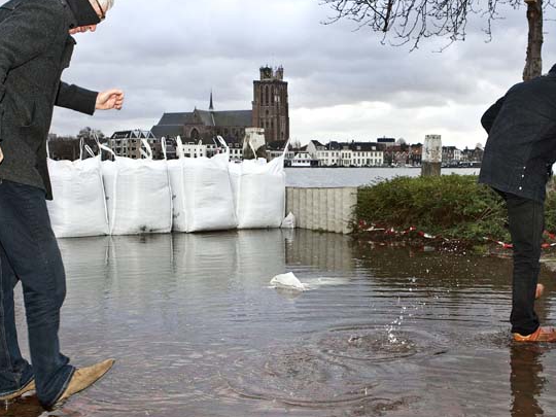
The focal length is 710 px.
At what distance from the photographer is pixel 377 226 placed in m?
12.3

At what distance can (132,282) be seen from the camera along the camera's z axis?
7305 mm

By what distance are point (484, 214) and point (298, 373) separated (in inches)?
282

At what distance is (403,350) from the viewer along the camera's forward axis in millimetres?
4315

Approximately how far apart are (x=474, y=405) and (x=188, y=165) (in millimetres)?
10611

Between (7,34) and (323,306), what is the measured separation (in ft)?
11.8

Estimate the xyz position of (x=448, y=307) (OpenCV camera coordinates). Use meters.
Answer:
(1.38, 0.80, 5.73)

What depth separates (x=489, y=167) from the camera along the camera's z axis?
14.7 feet

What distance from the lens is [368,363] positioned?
13.2 ft

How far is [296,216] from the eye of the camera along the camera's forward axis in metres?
15.0

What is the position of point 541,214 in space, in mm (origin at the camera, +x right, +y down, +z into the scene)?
(1652, 39, 4410)

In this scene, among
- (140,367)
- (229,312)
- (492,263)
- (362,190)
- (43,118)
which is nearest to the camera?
(43,118)

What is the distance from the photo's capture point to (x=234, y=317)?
541cm

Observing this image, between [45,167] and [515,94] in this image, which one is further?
[515,94]

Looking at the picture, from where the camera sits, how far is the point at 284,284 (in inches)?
269

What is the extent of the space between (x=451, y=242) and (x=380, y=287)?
386cm

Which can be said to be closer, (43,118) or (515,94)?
(43,118)

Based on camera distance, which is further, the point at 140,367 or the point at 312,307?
the point at 312,307

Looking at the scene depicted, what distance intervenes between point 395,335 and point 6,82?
2908mm

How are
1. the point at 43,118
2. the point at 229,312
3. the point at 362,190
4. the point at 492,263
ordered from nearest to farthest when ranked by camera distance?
the point at 43,118, the point at 229,312, the point at 492,263, the point at 362,190

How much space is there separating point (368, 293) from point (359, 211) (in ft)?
21.0

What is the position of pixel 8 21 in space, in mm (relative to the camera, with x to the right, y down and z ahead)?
(-1158, -807, 3047)

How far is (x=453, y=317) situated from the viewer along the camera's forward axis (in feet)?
17.4
